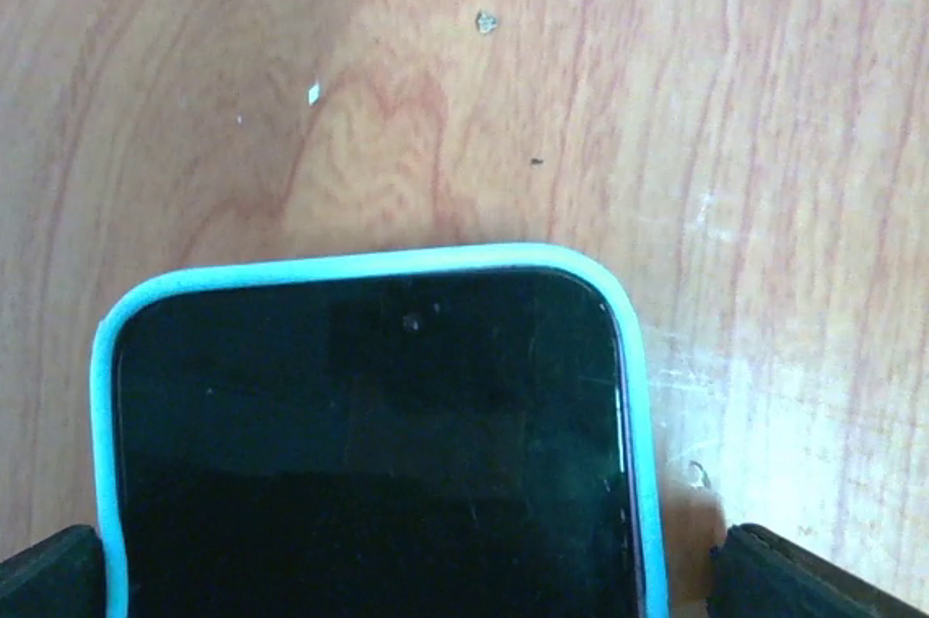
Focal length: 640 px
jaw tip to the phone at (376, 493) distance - 1.6 centimetres
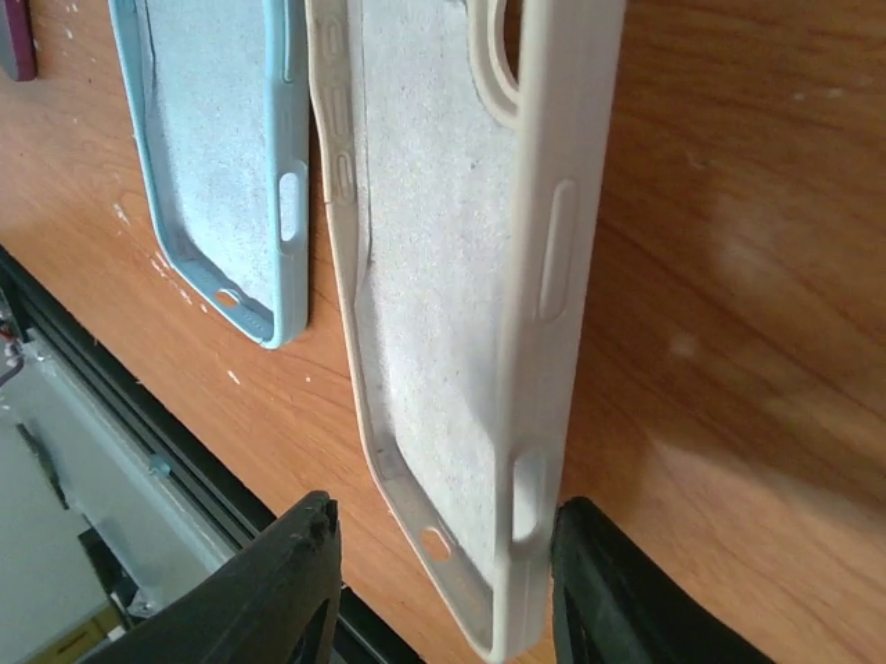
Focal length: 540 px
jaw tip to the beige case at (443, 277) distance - 4.5 centimetres
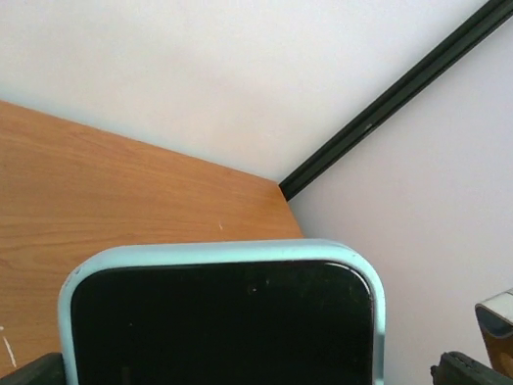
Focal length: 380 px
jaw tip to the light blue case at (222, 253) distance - 3.3 centimetres
